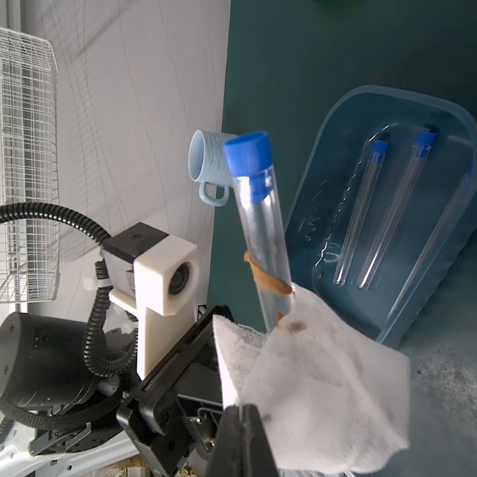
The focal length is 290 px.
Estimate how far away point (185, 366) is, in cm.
17.8
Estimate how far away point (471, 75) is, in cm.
24.8
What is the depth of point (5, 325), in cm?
19.5
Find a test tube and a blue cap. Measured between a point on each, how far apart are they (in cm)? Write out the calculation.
Test tube: at (426, 137), depth ~ 26.9 cm
Blue cap: at (248, 157), depth ~ 9.5 cm
Offset in the image plane ~ 18.5 cm
Depth offset = 26.9 - 9.5 = 17.4 cm
Total distance = sqrt(offset in the image plane**2 + depth offset**2) = sqrt(18.5**2 + 17.4**2) = 25.4 cm
